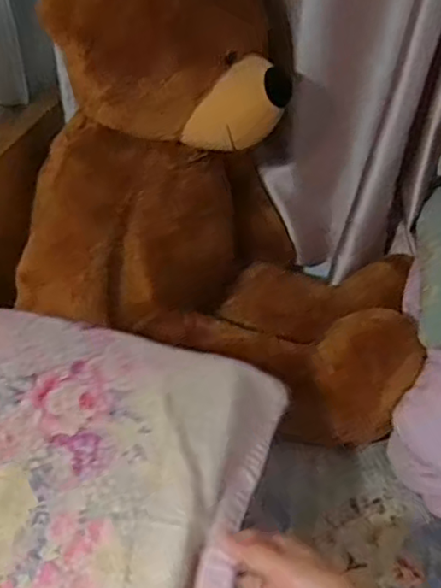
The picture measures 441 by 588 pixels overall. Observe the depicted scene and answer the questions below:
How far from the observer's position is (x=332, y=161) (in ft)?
3.77

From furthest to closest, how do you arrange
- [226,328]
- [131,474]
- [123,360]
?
[226,328] > [123,360] > [131,474]

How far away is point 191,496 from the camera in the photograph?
585mm

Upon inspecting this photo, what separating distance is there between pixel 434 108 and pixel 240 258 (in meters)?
0.41

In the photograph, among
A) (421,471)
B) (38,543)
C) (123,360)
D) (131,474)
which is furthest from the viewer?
(421,471)

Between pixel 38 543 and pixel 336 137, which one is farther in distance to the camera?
pixel 336 137

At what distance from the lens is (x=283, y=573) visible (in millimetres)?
467

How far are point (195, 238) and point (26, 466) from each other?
54.6 centimetres

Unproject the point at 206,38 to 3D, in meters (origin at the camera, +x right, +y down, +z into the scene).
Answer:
(-0.019, -0.348, 0.847)

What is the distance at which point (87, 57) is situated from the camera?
83.1cm

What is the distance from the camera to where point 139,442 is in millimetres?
639

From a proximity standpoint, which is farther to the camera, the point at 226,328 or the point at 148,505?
the point at 226,328

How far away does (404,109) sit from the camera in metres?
1.00

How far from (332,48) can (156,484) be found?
0.77 m

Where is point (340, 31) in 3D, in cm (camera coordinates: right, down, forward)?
(19.5, -42.7, 100.9)

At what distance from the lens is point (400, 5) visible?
0.97m

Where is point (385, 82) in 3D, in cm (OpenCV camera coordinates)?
(27.3, -35.1, 103.0)

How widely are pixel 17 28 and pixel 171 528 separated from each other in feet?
2.75

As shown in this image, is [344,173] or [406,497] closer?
[406,497]

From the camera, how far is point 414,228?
1.11m

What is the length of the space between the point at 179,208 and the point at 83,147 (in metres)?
0.19

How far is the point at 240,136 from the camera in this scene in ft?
2.97

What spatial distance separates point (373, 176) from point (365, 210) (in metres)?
0.07
